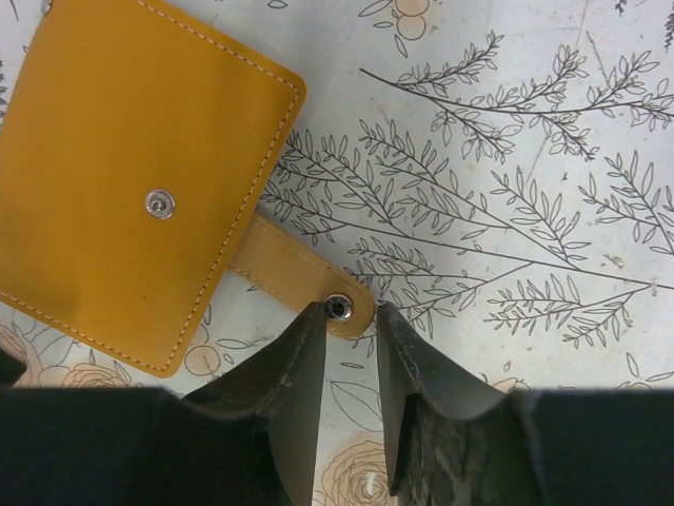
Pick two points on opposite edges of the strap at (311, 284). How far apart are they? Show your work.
Actual size ≈ 5.0 cm
Endpoints: (242, 239), (370, 323)
Apparent size = √((370 − 242)² + (323 − 239)²) = 153 px
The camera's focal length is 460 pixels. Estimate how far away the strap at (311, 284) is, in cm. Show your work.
Depth = focal length × actual size ÷ apparent size = 460 × 5.0 ÷ 153 = 15.0 cm
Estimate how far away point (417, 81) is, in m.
0.141
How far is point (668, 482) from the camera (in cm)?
3.0
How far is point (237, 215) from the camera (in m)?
0.141
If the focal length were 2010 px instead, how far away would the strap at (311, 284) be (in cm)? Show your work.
Depth = focal length × actual size ÷ apparent size = 2010 × 5.0 ÷ 153 = 65.7 cm
